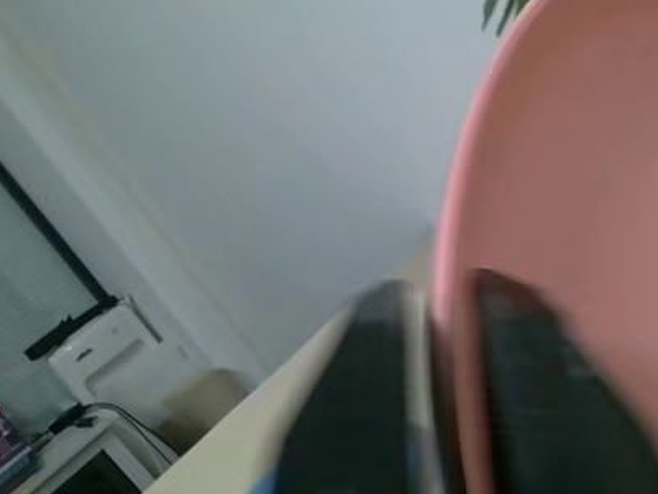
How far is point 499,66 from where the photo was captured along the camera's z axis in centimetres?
9.8

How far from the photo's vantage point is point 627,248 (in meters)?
0.132

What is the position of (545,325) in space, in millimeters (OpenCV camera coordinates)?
(26, 9, 76)

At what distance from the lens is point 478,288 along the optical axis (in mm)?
85

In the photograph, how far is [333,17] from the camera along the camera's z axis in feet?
2.931

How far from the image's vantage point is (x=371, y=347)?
0.244ft

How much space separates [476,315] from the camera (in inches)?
3.22

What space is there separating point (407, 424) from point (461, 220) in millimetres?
37

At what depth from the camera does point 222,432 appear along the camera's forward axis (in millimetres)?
795

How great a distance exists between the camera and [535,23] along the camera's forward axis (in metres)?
0.108

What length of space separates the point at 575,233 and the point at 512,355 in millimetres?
61

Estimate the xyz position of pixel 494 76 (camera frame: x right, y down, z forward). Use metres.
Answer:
(0.025, -0.026, 0.098)

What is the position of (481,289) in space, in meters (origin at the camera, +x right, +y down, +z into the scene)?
(0.020, 0.006, 0.084)

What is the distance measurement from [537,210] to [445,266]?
0.122 feet

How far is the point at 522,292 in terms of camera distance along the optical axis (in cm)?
8.2
